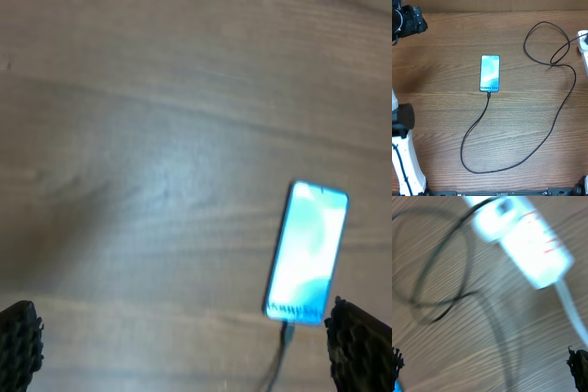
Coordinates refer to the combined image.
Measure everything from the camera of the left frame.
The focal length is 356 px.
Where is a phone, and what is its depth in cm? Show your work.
Pixel: (308, 253)
Endpoints: (290, 321), (321, 186)
Size in the image = sqrt((321 - 290)^2 + (321 - 186)^2) = 139 px
Physical size: about 15.8 cm
Depth = focal length * physical size / size in the image = 356 * 15.8 / 139 = 40.5 cm
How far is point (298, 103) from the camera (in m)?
0.40
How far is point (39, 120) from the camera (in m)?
0.34
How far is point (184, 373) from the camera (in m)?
0.39
